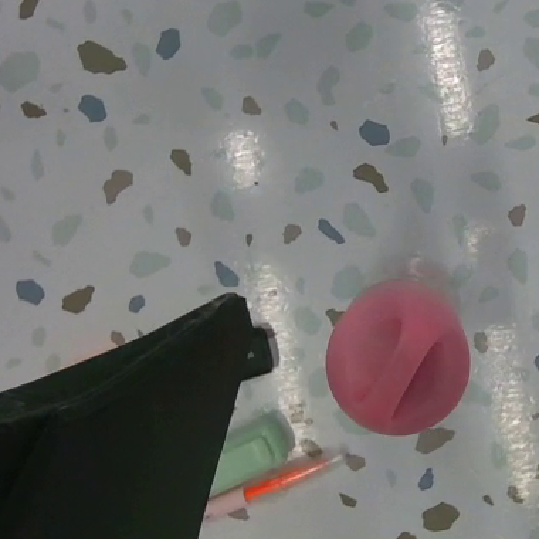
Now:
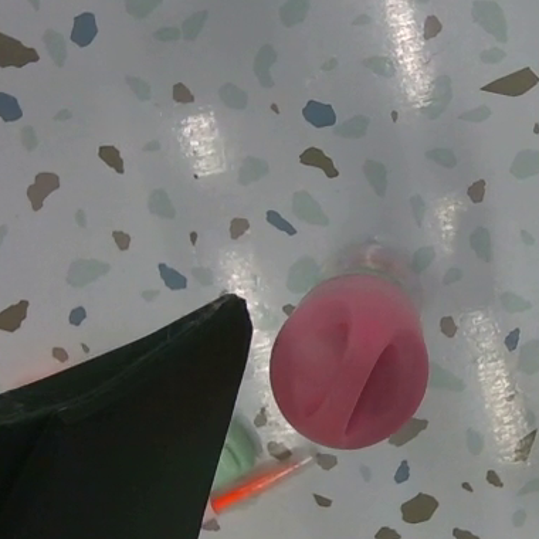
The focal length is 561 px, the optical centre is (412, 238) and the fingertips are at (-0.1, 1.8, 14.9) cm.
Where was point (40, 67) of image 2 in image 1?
[126, 75]
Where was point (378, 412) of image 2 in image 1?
[420, 405]
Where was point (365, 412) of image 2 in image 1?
[410, 402]
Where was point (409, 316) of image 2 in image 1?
[454, 320]
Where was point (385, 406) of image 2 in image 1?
[426, 401]
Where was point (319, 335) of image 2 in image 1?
[373, 328]
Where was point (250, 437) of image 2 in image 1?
[284, 432]
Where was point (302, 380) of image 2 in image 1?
[354, 369]
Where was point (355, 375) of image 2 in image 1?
[405, 366]
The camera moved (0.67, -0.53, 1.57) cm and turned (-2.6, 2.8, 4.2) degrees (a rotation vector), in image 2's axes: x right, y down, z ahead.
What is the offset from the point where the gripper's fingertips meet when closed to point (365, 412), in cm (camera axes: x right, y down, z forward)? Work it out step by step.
Same point in image 1: (410, 402)
Lens distortion: small
Without the rotation = (410, 402) rotated by (2.6, -2.8, -4.2) degrees = (394, 376)
Parallax in y = 376 - 412 = -36 px
Pixels from centre = 376 - 238 = 138 px
Depth = (focal length * move down - pixels from centre * move ahead) / parallax = (561 * (-0.53) - 138 * 1.57) / (-36) = (-297.33 - 216.66) / (-36) = -513.99 / (-36) = 14.3 cm
Right of the camera = (x - centre x) * depth / focal length = (365 - 412) * 14.3 / 561 = -1.2 cm
Down from the camera = (y - centre y) * depth / focal length = (412 - 238) * 14.3 / 561 = 4.4 cm
Offset = (right, down, depth) - fingertips = (-1.2, 4.4, 14.3) - (-0.1, 1.8, 14.9) = (-1.1, 2.6, -0.6) cm
Is that point where the fingertips would close? maybe
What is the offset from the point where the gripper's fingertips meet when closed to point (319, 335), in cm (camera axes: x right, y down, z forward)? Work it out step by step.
Same point in image 1: (373, 328)
Lens distortion: small
Without the rotation = (373, 328) rotated by (2.6, -2.8, -4.2) degrees = (351, 306)
Parallax in x = 351 - 319 = 32 px
Pixels from centre = 351 - 412 = -61 px
Depth = (focal length * move right - pixels from centre * move ahead) / parallax = (561 * 0.67 - (-61) * 1.57) / 32 = (375.87 - (-95.77)) / 32 = 471.64 / 32 = 14.7 cm
Right of the camera = (x - centre x) * depth / focal length = (319 - 412) * 14.7 / 561 = -2.4 cm
Down from the camera = (y - centre y) * depth / focal length = (335 - 238) * 14.7 / 561 = 2.5 cm
Offset = (right, down, depth) - fingertips = (-2.4, 2.5, 14.7) - (-0.1, 1.8, 14.9) = (-2.3, 0.7, -0.2) cm
Is that point where the fingertips would close? maybe
